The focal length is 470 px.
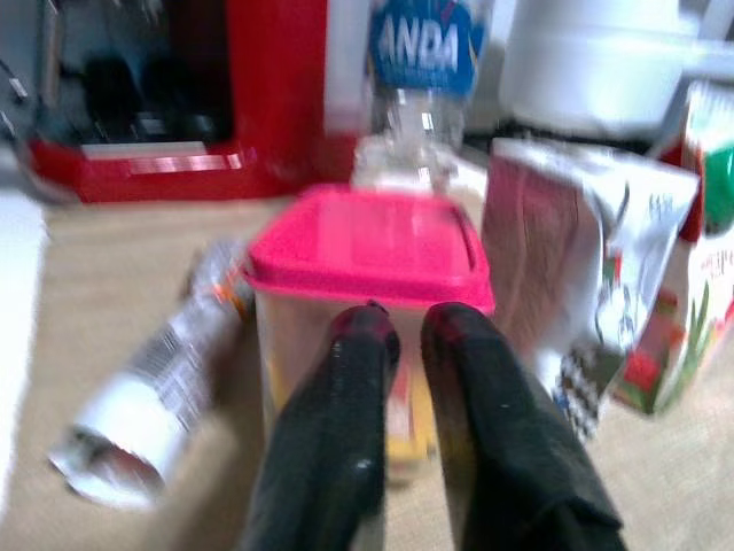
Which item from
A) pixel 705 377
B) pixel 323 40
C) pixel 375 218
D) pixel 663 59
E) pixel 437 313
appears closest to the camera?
pixel 437 313

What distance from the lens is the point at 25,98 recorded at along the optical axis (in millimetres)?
296

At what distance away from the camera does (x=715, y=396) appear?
0.640ft

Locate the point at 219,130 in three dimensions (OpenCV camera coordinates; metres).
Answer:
(-0.109, -0.105, 0.336)

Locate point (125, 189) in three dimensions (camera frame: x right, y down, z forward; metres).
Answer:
(-0.162, -0.056, 0.306)

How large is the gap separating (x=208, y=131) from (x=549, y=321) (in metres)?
0.286

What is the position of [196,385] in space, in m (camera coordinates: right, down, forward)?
(-0.056, 0.035, 0.150)

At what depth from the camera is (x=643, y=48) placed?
17.54 inches

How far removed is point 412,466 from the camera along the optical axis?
14.1 centimetres

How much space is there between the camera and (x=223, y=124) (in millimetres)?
338

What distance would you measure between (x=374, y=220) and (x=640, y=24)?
428 mm

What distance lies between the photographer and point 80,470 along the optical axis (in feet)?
0.452

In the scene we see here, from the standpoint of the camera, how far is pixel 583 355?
5.42 inches

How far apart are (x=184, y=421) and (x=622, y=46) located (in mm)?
501

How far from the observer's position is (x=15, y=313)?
21.2cm

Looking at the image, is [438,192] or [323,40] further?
[323,40]

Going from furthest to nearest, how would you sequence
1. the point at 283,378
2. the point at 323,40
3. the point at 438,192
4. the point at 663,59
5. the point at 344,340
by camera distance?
the point at 663,59 → the point at 323,40 → the point at 438,192 → the point at 283,378 → the point at 344,340

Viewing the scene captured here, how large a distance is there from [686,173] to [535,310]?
0.078 metres

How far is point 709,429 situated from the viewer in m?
0.178

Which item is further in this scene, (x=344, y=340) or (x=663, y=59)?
(x=663, y=59)

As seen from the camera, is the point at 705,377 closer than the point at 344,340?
No

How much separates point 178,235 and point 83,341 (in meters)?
0.105

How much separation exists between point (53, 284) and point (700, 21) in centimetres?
58.7
